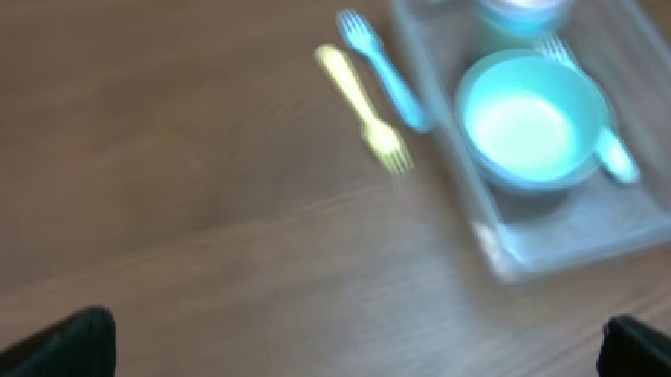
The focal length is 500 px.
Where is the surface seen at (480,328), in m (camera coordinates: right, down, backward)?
(0.117, 0.113, -0.400)

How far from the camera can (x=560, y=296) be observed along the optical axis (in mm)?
401

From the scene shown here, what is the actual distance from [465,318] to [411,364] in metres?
0.06

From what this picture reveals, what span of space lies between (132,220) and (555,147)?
1.294 feet

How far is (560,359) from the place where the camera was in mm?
384

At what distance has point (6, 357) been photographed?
2.98 inches

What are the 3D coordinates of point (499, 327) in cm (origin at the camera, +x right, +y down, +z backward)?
(13.2, 11.1, -39.9)

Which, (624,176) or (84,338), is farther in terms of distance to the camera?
(624,176)

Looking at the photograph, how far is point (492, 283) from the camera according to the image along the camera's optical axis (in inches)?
16.24

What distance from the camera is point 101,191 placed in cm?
49.2

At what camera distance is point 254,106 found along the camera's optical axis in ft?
1.68

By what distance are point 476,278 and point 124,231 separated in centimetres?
32.0

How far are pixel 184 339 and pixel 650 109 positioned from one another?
47.4 centimetres

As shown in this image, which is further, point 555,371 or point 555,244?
point 555,244

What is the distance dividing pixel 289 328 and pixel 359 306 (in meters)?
0.06

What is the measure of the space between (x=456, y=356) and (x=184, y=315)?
228 millimetres

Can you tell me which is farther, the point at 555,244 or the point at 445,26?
the point at 445,26

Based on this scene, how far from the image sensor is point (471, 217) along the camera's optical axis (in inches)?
17.18

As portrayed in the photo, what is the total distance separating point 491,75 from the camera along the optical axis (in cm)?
42.0

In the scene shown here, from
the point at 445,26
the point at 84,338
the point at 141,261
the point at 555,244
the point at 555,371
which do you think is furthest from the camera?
the point at 445,26

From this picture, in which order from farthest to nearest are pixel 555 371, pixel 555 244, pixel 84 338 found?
pixel 555 244 → pixel 555 371 → pixel 84 338

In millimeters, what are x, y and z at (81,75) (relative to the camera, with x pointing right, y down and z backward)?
(-280, -126, -554)

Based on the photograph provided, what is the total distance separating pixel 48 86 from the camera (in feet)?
1.82
